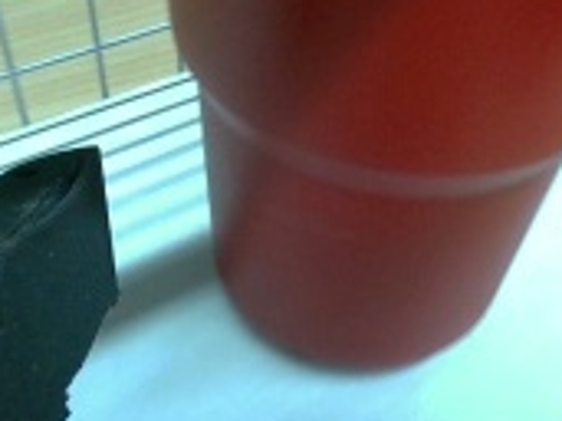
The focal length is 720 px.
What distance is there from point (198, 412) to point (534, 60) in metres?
0.102

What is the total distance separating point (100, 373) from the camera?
0.523ft

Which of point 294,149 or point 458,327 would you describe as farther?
point 458,327

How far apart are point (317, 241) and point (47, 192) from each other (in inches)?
1.96

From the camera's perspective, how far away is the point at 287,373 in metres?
0.160

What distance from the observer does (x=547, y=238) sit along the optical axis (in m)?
0.190

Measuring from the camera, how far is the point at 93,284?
0.323 ft

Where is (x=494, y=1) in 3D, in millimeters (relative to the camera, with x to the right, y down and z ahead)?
(25, -25, 82)

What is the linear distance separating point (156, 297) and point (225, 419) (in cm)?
3.5

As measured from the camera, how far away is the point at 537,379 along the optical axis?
6.32 inches

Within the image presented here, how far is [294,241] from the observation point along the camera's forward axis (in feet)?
0.418

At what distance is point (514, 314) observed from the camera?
17.3cm

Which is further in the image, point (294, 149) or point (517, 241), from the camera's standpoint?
point (517, 241)

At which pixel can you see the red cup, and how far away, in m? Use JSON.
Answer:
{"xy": [419, 57], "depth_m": 0.088}

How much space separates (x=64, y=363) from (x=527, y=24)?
0.231 feet

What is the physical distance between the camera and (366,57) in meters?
0.089

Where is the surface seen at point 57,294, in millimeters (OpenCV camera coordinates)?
(-27, 10, 88)
